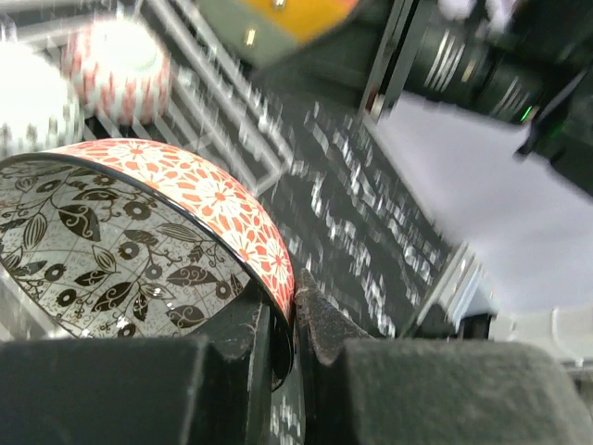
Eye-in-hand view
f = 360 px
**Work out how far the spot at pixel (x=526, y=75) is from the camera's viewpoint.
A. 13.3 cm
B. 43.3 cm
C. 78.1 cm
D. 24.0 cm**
D

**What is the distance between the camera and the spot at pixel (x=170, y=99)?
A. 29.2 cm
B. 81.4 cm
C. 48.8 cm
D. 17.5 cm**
C

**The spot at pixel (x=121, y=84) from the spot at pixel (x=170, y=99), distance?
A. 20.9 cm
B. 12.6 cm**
B

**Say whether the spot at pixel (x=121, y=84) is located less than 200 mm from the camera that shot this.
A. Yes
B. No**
B

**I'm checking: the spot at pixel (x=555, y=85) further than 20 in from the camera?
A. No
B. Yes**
A

